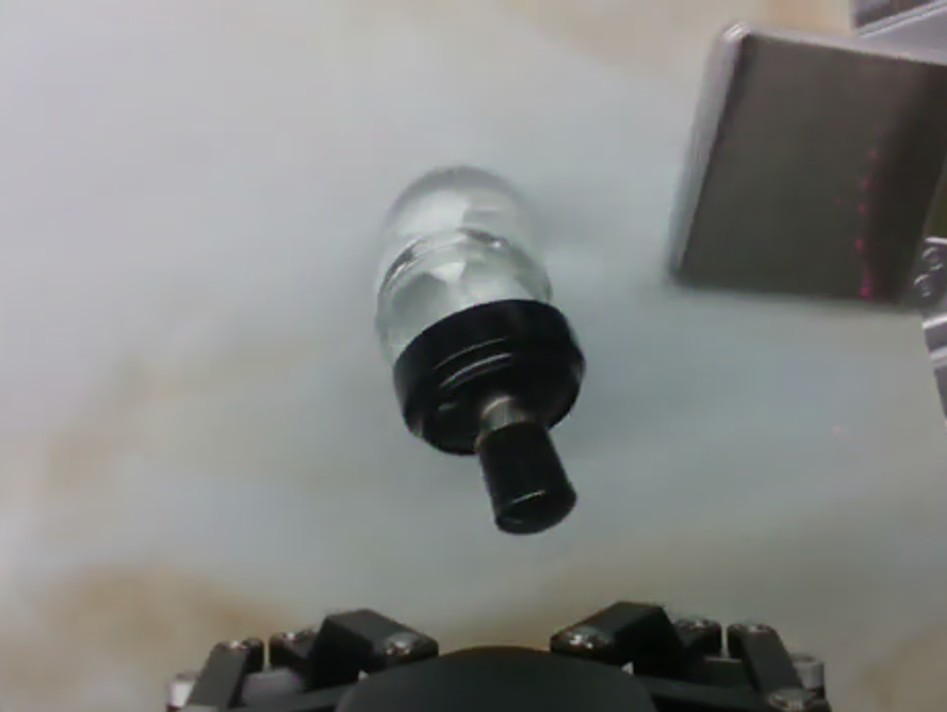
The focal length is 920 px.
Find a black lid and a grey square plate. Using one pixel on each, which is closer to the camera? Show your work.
Black lid: at (486, 380), depth: about 29.4 cm
Grey square plate: at (829, 167), depth: about 38.6 cm
Depths: 29.4 < 38.6
Closer: black lid
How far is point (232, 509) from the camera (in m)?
0.45
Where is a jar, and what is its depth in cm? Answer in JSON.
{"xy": [445, 251], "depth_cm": 31.5}
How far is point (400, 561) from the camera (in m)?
0.47
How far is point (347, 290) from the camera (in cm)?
41.1
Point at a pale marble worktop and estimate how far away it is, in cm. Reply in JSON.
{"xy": [117, 308], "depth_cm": 40.9}
